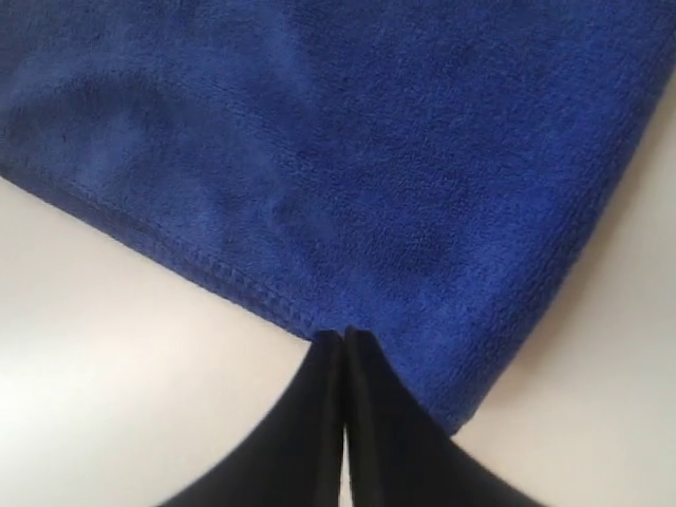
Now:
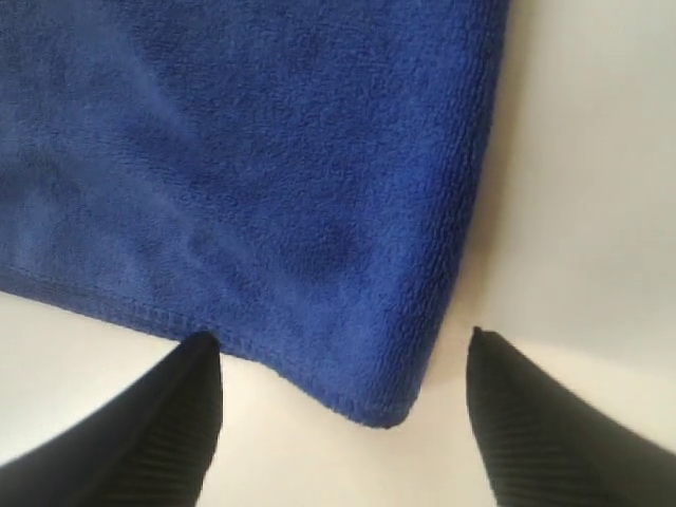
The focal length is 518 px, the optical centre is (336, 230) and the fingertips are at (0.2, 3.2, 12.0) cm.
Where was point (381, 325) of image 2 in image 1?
[465, 337]
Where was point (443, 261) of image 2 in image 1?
[543, 292]
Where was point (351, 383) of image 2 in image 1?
[420, 384]
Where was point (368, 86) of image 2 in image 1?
[508, 109]
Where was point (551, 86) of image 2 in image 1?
out of view
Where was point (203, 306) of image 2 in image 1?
[270, 273]
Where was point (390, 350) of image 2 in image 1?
[470, 362]
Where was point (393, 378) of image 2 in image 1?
[464, 390]
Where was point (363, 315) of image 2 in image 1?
[444, 323]
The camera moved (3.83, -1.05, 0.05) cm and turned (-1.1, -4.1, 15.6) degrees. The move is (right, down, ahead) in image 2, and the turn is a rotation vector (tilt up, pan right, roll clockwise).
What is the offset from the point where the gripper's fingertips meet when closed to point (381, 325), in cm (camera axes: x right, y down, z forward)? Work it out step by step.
Match in image 1: (465, 337)
Lens distortion: small
Corrected for the turn = (465, 337) rotated by (1.1, 4.1, -15.6) degrees = (528, 285)
Disparity in x = 528 - 381 = 147 px
Pixels from centre = 528 - 336 = 192 px
Depth = (focal length * move right - pixels from centre * move ahead) / disparity = (518 * 3.83 - 192 * 0.05) / 147 = (1983.94 - 9.6) / 147 = 1974.34 / 147 = 13.4 cm
Right of the camera = (x - centre x) * depth / focal length = (381 - 336) * 13.4 / 518 = 1.2 cm
Down from the camera = (y - centre y) * depth / focal length = (325 - 230) * 13.4 / 518 = 2.5 cm
Offset = (right, down, depth) - fingertips = (1.2, 2.5, 13.4) - (0.2, 3.2, 12.0) = (1.0, -0.7, 1.4) cm
Would the fingertips close on that exact spot? no
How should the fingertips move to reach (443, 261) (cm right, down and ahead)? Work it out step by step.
Match in image 1: (543, 292)
Lens distortion: small
Corrected for the turn = (543, 292) rotated by (1.1, 4.1, -15.6) degrees = (595, 219)
Disparity in x = 595 - 443 = 152 px
Pixels from centre = 595 - 336 = 259 px
Depth = (focal length * move right - pixels from centre * move ahead) / disparity = (518 * 3.83 - 259 * 0.05) / 152 = (1983.94 - 12.95) / 152 = 1970.99 / 152 = 13.0 cm
Right of the camera = (x - centre x) * depth / focal length = (443 - 336) * 13.0 / 518 = 2.7 cm
Down from the camera = (y - centre y) * depth / focal length = (261 - 230) * 13.0 / 518 = 0.8 cm
Offset = (right, down, depth) - fingertips = (2.7, 0.8, 13.0) - (0.2, 3.2, 12.0) = (2.5, -2.4, 1.0) cm
Would the fingertips close on that exact spot? no
